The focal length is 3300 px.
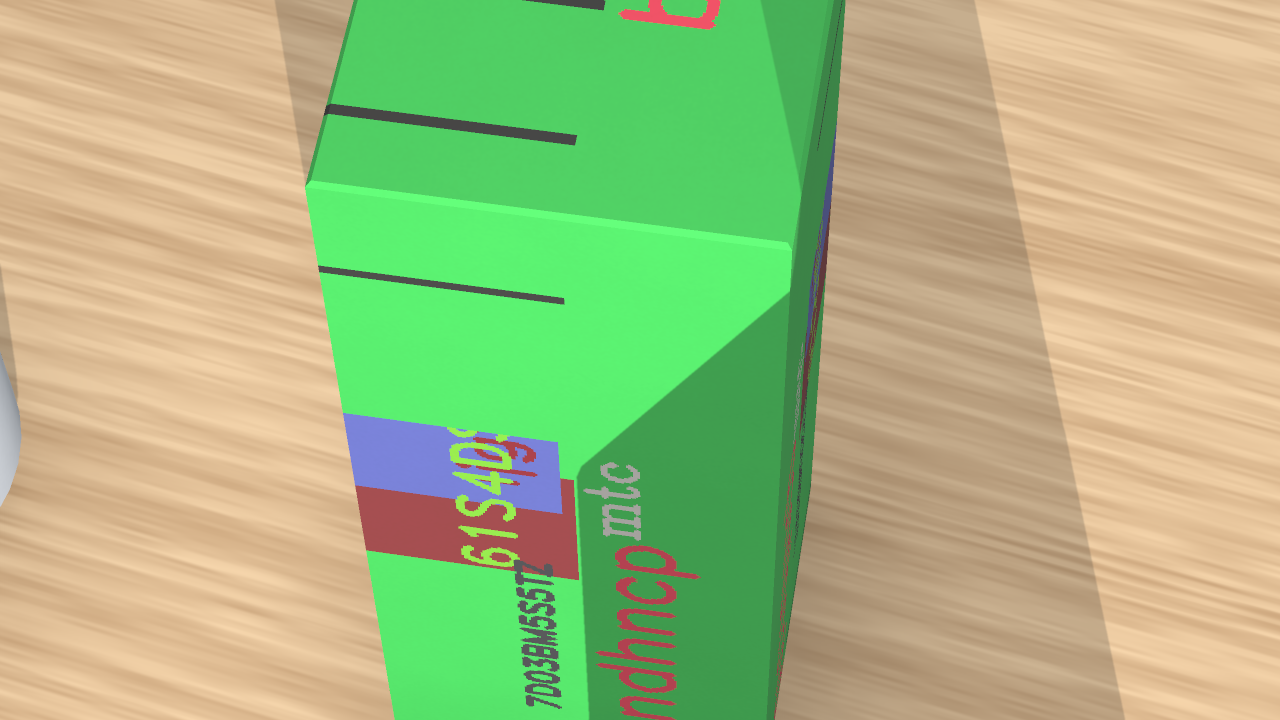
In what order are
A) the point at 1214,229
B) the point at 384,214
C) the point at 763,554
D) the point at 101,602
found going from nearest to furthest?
the point at 384,214
the point at 763,554
the point at 101,602
the point at 1214,229

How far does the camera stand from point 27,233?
704 millimetres

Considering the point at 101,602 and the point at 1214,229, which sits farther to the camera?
the point at 1214,229

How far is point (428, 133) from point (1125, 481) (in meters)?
0.238

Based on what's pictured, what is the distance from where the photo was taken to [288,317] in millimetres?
692

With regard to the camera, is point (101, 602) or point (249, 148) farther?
point (249, 148)

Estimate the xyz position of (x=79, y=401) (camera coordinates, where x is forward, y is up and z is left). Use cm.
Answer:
(68.2, -0.9, 11.6)

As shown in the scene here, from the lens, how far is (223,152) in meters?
0.715

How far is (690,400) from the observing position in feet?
1.669

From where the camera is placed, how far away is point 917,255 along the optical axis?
2.293 feet

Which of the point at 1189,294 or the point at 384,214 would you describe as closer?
the point at 384,214

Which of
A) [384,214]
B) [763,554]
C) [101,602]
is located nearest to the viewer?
[384,214]

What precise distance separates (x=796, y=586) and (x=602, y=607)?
93 millimetres

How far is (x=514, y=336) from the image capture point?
0.501 metres

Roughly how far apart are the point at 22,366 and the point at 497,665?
0.475 ft

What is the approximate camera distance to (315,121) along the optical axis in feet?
2.358

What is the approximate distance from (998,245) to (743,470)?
0.190 metres

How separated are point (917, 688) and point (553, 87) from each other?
20.5 cm

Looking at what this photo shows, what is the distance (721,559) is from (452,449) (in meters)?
0.051

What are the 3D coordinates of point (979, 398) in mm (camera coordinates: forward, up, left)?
(680, -8, -70)

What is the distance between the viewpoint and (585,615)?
0.577 meters

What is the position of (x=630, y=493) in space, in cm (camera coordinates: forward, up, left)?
(53.7, -2.2, 0.2)

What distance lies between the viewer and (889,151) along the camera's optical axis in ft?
2.340
